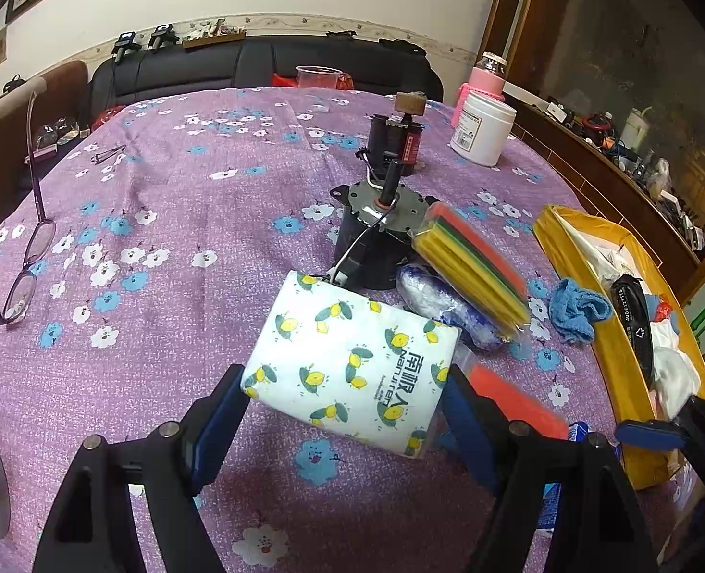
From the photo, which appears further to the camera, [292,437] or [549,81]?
[549,81]

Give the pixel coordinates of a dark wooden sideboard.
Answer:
(619,187)

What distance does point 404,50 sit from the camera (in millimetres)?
1194

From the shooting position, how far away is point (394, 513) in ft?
0.362

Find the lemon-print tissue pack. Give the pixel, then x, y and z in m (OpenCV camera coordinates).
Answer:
(352, 361), at (0.000, 0.026, 0.102)

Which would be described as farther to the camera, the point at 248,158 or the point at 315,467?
the point at 248,158

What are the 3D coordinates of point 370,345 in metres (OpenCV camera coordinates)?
(0.007, 0.021, 0.104)

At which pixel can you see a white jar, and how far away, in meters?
[482,130], 0.369 meters

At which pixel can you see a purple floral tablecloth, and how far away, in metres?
(177, 233), 0.201 metres

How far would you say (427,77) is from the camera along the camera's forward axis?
1.255 m

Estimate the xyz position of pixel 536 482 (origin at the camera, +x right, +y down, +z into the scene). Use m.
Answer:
(0.046, 0.048, 0.050)

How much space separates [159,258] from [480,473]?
0.740 ft

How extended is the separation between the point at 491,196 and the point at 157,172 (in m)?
0.397

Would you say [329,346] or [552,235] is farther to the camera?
[552,235]

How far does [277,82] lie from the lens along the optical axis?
95.1cm

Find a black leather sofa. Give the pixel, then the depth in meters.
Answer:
[259, 68], 1.016 meters

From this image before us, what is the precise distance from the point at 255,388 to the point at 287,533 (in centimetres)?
7.4

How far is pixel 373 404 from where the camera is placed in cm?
9.8

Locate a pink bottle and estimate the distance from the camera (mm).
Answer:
[487, 80], 407 mm

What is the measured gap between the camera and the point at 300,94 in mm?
491

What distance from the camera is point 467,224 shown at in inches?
6.51

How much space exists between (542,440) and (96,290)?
0.257 metres

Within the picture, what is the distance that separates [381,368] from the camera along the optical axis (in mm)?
101
